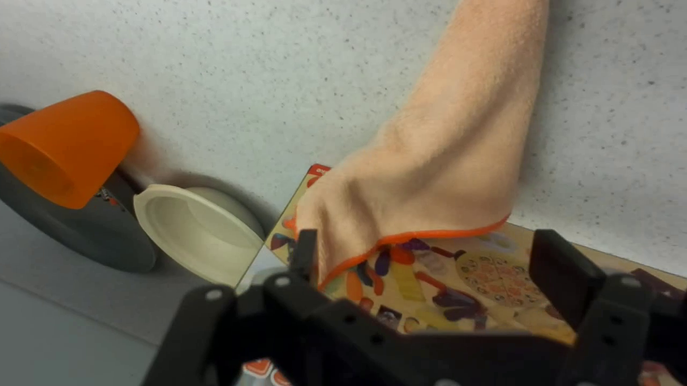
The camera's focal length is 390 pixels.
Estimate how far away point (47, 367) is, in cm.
48.3
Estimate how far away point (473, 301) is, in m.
0.228
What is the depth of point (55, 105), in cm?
30.4
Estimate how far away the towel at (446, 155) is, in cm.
19.4
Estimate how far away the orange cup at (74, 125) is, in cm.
30.6
